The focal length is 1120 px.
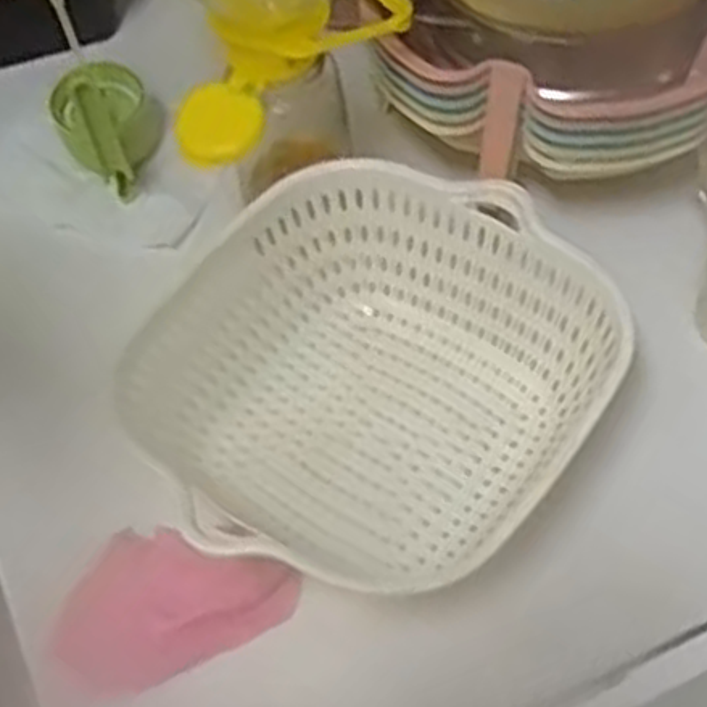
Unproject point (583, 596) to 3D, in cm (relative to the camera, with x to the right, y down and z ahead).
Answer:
(16.6, 17.6, 78.4)

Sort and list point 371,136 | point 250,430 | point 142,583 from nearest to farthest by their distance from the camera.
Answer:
1. point 142,583
2. point 250,430
3. point 371,136

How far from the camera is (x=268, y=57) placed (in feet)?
1.964

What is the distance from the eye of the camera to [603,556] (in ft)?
2.558

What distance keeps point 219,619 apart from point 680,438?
0.358 m

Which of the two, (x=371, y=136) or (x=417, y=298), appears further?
(x=371, y=136)

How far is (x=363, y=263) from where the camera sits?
67.2 centimetres

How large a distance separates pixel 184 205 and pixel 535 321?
0.837 ft

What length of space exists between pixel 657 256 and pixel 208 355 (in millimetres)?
296

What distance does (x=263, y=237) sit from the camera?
0.636 meters

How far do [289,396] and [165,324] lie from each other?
0.306 feet

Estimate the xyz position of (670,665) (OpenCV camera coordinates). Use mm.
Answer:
(163, 161, 553)

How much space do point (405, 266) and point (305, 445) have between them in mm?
122

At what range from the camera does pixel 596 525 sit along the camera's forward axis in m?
0.778

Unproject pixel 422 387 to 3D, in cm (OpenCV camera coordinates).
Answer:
(4.1, 2.1, 65.3)

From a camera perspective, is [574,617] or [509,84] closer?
[509,84]

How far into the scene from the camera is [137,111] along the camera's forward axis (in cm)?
76.5

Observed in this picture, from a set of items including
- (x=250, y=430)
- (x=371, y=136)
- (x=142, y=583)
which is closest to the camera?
(x=142, y=583)

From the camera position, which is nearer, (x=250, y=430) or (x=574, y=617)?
(x=250, y=430)

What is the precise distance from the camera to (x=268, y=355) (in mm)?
658

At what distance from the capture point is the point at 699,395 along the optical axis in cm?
75.0

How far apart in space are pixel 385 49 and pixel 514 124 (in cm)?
8.4

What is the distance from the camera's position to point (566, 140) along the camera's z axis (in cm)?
65.3
